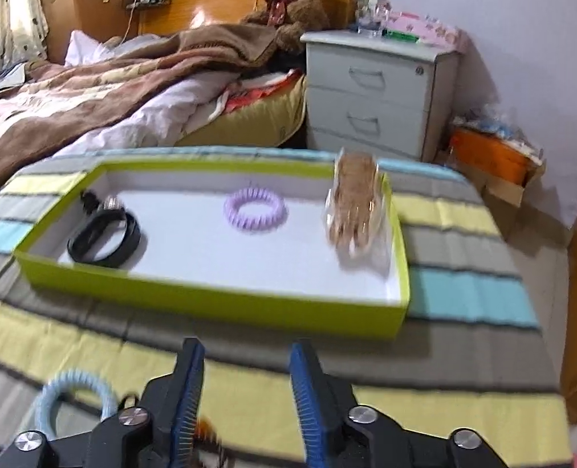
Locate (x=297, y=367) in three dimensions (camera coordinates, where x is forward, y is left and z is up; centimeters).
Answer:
(10.4, -0.4, -4.1)

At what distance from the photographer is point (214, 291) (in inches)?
7.44

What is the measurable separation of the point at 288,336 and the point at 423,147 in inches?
34.49

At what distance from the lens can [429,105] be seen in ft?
2.794

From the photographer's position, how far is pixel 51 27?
1781 mm

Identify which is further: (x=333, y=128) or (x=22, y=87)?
(x=22, y=87)

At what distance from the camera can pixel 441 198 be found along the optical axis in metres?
0.332

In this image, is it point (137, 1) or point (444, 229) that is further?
point (137, 1)

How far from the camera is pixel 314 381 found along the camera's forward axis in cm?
9.2

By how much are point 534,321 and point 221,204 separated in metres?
0.278

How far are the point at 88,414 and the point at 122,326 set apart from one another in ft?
0.210

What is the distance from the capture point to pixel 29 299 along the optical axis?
0.690 ft

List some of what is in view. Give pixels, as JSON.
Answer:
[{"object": "light-blue coil hair tie", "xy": [76, 400]}]

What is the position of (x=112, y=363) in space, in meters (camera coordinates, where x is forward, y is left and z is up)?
(0.178, 0.102, -0.076)

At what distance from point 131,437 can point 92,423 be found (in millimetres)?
121

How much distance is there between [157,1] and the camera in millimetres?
1632

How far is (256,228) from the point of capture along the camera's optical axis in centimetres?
27.7

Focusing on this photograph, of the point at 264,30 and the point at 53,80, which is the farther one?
the point at 53,80
